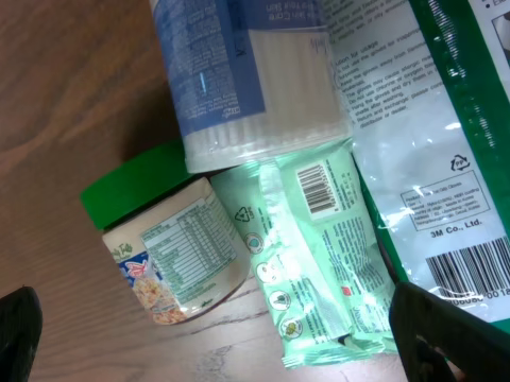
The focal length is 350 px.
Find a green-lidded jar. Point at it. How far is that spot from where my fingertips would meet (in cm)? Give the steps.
Where the fingertips would meet: at (208, 316), depth ≈ 9.5 cm
Green-lidded jar: at (173, 242), depth ≈ 16.5 cm
Ahead = object depth − fingertip depth = 16.5 − 9.5 = 7.0 cm
Right of the fingertips ≈ -1.7 cm
Down from the fingertips ≈ -1.0 cm
Straight-line distance = √(ahead² + right² + down²) = √(7.0² + (-1.7)² + (-1.0)²) = 7.3 cm
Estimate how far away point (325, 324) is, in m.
0.19
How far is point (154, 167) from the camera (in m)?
0.17
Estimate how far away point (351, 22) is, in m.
0.17
